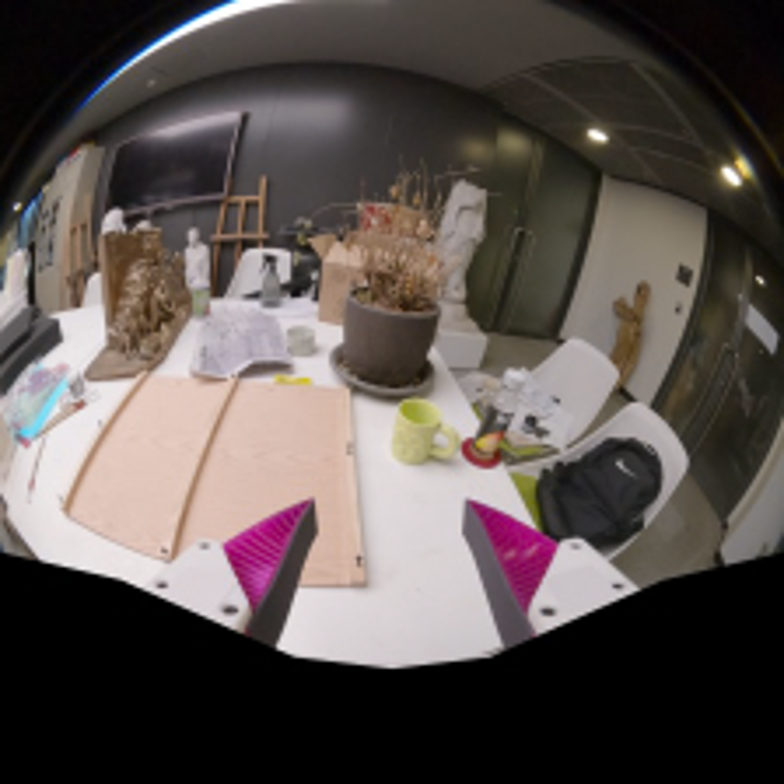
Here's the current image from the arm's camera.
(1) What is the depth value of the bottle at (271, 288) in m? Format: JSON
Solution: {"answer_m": 1.044}
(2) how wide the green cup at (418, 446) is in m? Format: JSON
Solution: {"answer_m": 0.111}
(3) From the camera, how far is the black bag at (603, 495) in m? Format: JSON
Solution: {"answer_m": 0.703}
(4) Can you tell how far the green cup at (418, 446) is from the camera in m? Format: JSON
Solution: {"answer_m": 0.527}
